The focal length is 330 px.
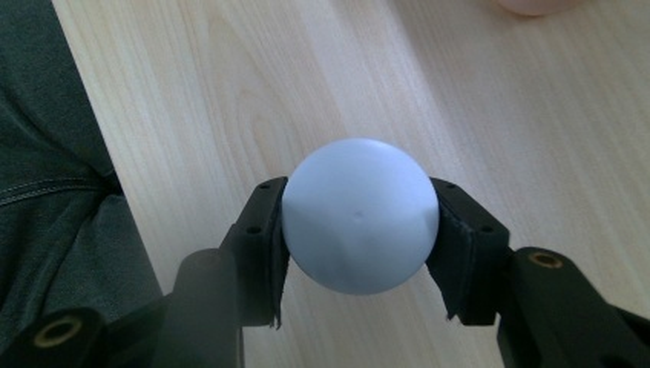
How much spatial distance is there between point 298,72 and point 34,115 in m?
0.221

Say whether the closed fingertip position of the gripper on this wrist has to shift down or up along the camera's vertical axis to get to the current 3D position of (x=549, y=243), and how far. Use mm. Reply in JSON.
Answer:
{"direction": "down", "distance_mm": 18}

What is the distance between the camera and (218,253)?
0.072 m

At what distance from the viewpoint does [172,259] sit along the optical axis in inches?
6.17

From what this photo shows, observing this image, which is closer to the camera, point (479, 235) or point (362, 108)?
point (479, 235)

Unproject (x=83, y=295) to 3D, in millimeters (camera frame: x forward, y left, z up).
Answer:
(230, 167, -78)

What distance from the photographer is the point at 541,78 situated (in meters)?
0.137

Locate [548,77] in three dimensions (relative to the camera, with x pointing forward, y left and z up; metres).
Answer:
(0.137, -0.093, 0.044)

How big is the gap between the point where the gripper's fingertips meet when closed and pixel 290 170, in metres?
0.047

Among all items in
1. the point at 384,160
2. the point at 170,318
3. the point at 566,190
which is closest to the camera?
the point at 170,318

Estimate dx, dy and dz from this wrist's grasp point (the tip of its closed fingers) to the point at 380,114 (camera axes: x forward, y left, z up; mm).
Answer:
(33, -16, 37)

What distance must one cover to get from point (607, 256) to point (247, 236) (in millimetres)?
149

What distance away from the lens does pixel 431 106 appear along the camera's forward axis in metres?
0.143

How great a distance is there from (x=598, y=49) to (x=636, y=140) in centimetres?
4.0

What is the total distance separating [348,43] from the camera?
0.478ft

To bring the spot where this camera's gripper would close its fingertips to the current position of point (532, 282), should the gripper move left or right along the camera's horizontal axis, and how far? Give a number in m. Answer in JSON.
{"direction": "right", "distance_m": 0.029}

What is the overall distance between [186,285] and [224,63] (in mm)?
118

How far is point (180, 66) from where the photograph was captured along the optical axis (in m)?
0.154

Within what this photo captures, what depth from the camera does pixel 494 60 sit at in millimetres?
139

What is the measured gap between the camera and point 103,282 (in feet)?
0.764

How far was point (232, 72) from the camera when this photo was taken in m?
0.152

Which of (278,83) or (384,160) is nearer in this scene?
(384,160)

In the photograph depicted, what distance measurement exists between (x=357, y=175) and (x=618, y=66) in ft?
0.427

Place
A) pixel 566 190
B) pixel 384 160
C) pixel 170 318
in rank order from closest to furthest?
pixel 170 318, pixel 384 160, pixel 566 190

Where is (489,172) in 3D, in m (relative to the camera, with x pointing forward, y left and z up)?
(0.141, -0.070, 0.005)

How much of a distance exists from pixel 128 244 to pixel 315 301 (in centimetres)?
16.9

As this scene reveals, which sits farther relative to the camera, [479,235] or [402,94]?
[402,94]
